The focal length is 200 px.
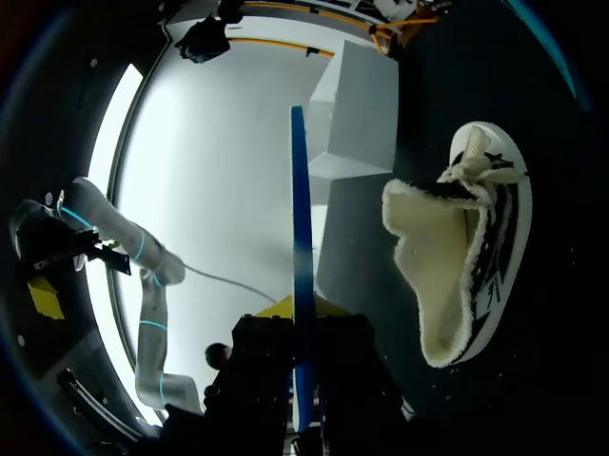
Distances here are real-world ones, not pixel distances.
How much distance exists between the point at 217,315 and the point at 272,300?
54.1 centimetres

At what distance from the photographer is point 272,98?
1.451 meters

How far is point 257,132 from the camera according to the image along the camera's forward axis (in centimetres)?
147.5

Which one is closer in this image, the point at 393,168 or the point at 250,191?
the point at 393,168

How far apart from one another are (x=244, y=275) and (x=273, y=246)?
35.2cm

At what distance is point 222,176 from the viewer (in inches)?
57.99

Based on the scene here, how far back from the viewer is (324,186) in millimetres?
1610

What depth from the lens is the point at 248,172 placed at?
1507mm

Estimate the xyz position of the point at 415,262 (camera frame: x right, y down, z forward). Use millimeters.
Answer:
(103, 35, 166)

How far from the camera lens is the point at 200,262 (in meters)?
1.510

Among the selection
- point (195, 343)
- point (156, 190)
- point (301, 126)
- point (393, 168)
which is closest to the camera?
point (301, 126)

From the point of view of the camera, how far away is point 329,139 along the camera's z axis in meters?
0.326

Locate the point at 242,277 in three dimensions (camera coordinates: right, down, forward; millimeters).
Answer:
(-525, 441, 1591)

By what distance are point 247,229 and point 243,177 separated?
0.417m

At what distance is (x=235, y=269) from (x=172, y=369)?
160.5cm

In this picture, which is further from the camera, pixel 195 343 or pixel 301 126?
pixel 195 343

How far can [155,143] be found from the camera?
4.309ft

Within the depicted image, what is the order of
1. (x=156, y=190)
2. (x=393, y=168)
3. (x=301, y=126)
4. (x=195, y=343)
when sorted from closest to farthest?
1. (x=301, y=126)
2. (x=393, y=168)
3. (x=156, y=190)
4. (x=195, y=343)

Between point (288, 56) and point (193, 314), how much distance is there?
2.581 meters

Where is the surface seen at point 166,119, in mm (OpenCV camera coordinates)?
(-1247, -955, 1301)

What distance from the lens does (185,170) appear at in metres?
1.408

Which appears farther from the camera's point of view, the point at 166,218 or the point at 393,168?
the point at 166,218

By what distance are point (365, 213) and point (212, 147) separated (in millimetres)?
1451
